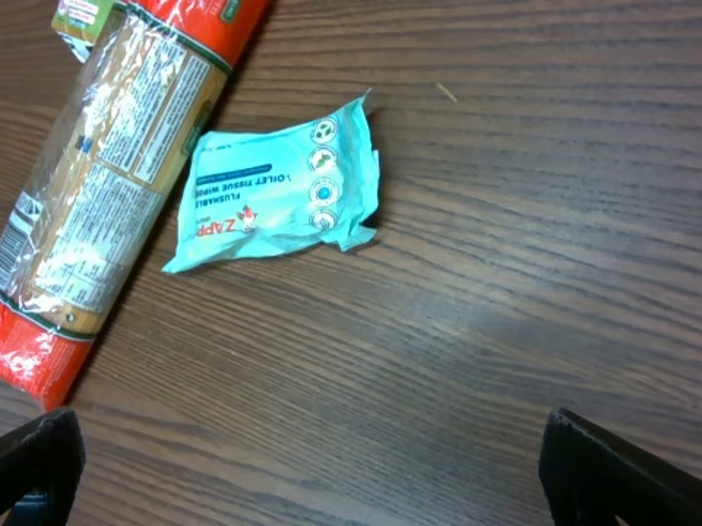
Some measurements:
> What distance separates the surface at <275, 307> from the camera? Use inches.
10.2 in
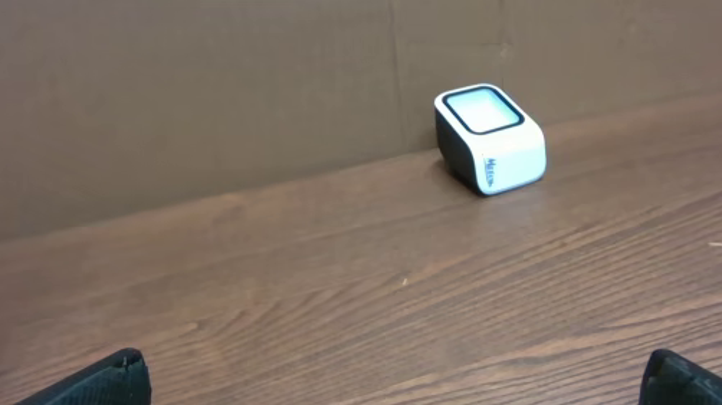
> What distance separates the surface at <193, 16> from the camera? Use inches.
21.6 in
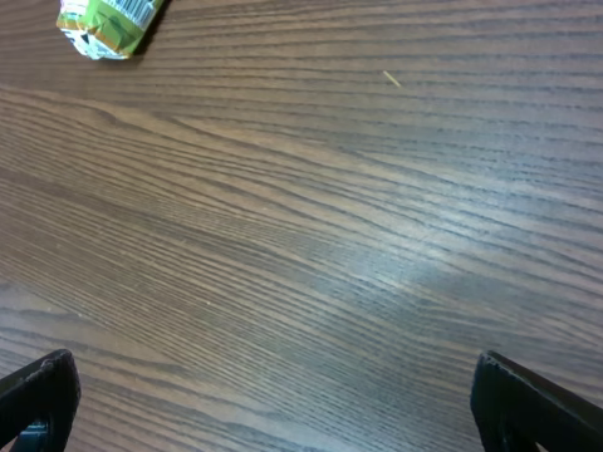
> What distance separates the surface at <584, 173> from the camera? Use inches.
8.3 in
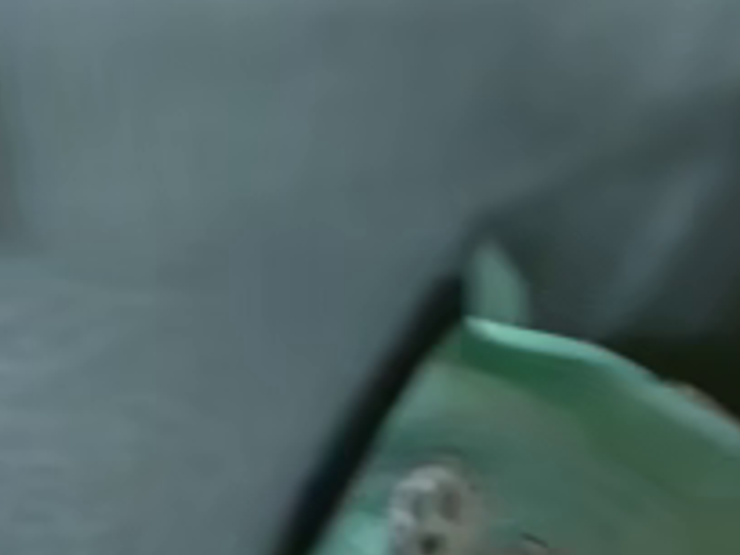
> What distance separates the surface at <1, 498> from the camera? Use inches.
5.7 in
